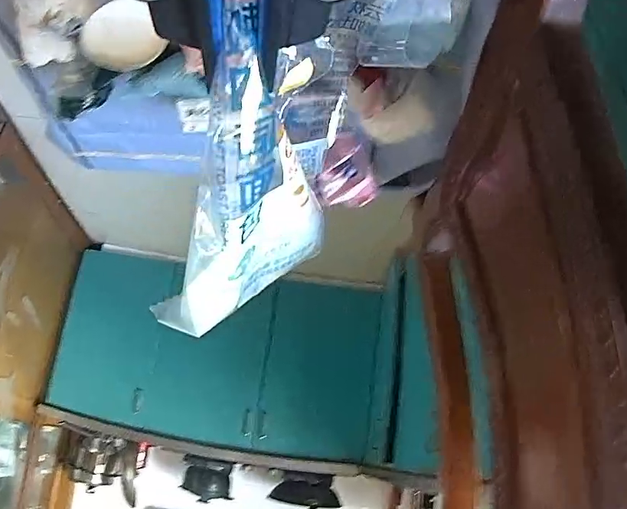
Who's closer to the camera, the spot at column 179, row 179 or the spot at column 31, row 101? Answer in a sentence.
Looking at the spot at column 179, row 179 and the spot at column 31, row 101, what sits nearer the lens is the spot at column 31, row 101.

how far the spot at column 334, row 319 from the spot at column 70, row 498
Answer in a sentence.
The estimated distance from the spot at column 70, row 498 to the spot at column 334, row 319 is 1.6 m.

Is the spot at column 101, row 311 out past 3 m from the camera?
no

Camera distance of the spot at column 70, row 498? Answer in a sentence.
The spot at column 70, row 498 appears at a camera distance of 1.9 m.

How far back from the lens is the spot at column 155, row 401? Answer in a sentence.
In camera coordinates, the spot at column 155, row 401 has a depth of 1.7 m.

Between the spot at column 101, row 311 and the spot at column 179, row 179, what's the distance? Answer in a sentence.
The actual distance between the spot at column 101, row 311 and the spot at column 179, row 179 is close to 0.8 m.

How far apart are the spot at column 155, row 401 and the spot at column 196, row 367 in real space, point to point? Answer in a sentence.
The distance from the spot at column 155, row 401 to the spot at column 196, row 367 is 0.2 m.

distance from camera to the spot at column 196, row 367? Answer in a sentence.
The photo places the spot at column 196, row 367 at a depth of 1.7 m.

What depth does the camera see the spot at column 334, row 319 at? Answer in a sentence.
The estimated depth of the spot at column 334, row 319 from the camera is 1.9 m.

